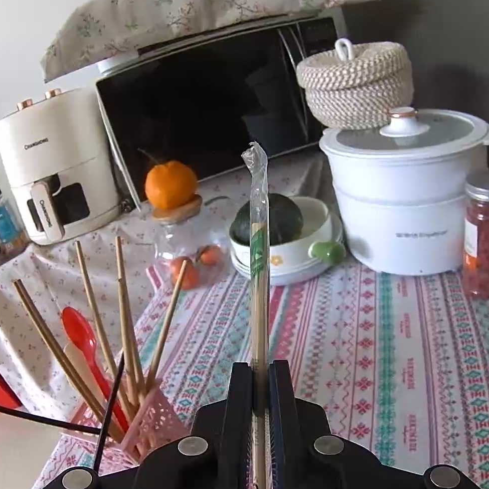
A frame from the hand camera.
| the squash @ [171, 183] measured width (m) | 0.08 |
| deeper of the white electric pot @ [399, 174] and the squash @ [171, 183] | squash |
